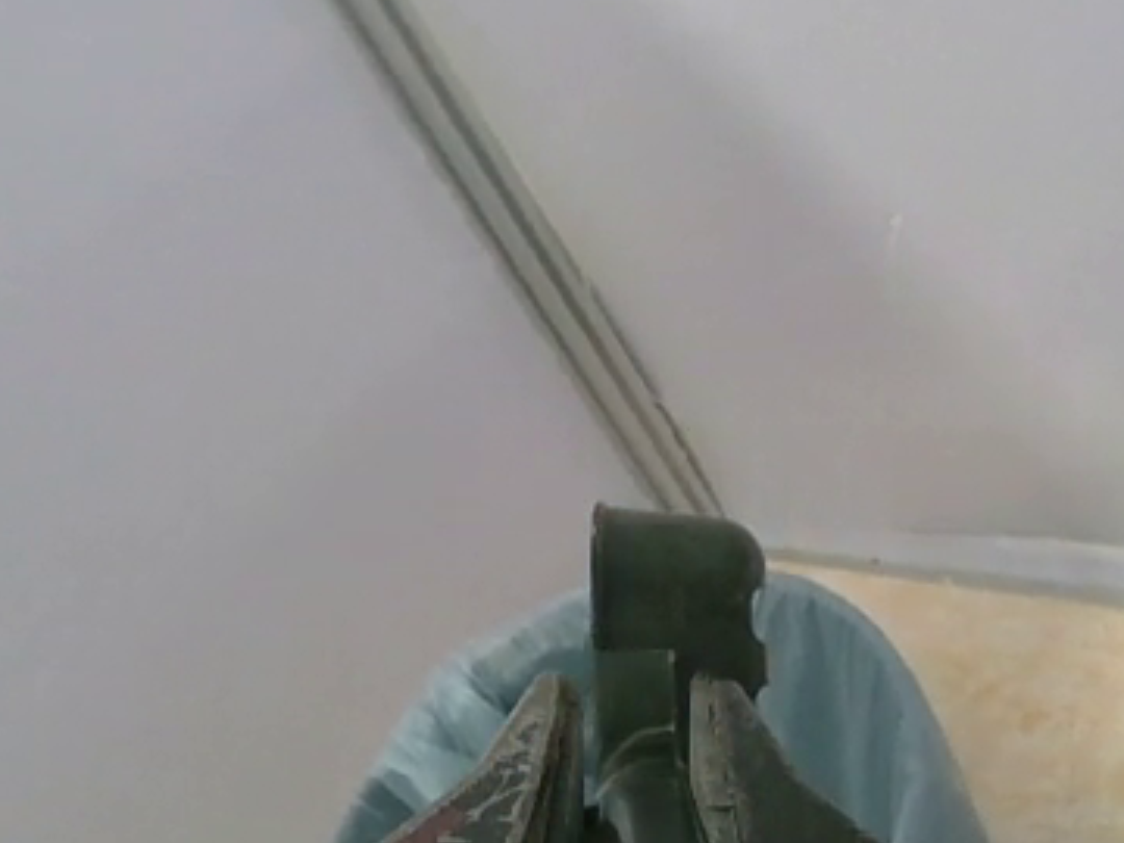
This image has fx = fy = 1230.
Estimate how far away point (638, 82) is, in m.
0.673
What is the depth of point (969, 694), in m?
0.734
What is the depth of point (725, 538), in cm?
19.5
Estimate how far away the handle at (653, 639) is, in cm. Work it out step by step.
Real size ≈ 2.6 cm
Edge pixels: (594, 641), (757, 636)
Apparent size = √((757 - 594)² + (641 - 636)²) = 163 px
Depth = focal length · real size / apparent size = 1230 · 2.6 / 163 = 19.6 cm
